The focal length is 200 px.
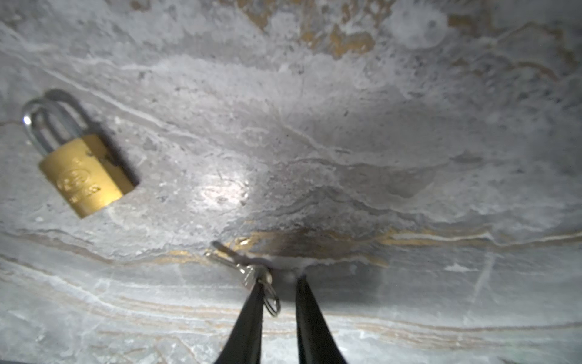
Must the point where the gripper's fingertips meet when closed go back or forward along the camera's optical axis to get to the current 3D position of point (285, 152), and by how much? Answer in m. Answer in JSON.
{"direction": "back", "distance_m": 0.019}

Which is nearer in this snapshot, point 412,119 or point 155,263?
point 412,119

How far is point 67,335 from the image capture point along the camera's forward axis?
12.7 centimetres

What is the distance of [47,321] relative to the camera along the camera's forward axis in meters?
0.12

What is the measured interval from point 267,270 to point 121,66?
94mm

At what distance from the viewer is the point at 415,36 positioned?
2.37 inches

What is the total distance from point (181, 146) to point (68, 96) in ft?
0.15

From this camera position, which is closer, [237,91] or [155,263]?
[237,91]

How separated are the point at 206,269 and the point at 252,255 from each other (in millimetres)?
25

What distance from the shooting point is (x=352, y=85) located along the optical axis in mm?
66

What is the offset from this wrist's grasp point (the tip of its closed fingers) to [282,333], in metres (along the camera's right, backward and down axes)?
(0.002, -0.013, 0.026)

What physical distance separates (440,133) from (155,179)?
0.11 meters

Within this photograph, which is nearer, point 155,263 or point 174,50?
point 174,50

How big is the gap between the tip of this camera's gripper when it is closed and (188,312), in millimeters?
54

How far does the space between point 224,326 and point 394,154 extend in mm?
115

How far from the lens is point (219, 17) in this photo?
0.209ft

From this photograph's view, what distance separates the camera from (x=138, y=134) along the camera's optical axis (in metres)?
0.08

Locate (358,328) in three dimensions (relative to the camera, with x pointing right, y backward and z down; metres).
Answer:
(0.038, -0.100, 0.070)

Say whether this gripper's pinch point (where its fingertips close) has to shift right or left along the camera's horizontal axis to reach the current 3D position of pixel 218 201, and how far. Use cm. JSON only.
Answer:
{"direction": "left", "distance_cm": 2.5}

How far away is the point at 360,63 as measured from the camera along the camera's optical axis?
0.06m

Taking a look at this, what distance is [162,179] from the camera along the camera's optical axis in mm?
84

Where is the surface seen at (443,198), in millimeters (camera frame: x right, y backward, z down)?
(60, -75, 7)

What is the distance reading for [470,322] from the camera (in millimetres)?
92

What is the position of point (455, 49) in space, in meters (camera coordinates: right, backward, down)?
(0.052, -0.060, -0.035)

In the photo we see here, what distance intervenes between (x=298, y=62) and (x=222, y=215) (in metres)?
0.06
